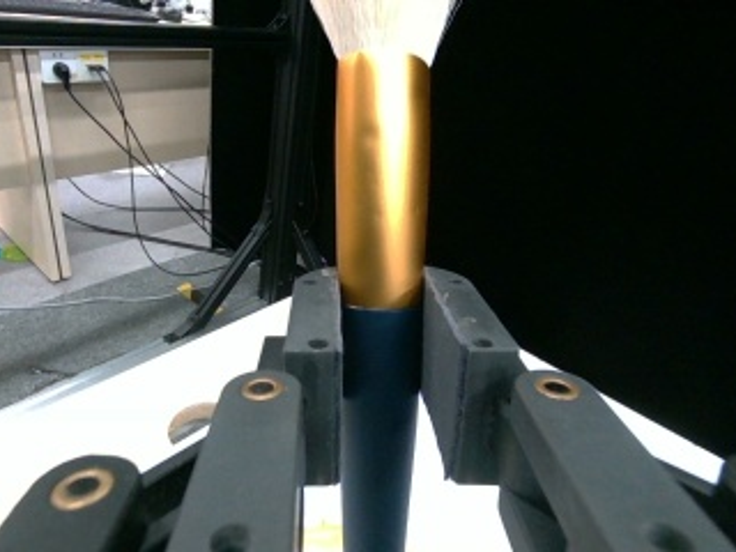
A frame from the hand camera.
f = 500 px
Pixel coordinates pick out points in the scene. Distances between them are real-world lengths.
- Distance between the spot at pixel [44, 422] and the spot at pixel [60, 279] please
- roughly 141.8 cm
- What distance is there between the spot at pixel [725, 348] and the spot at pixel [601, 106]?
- It's about 38.0 cm.
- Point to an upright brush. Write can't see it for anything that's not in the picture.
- [380, 182]
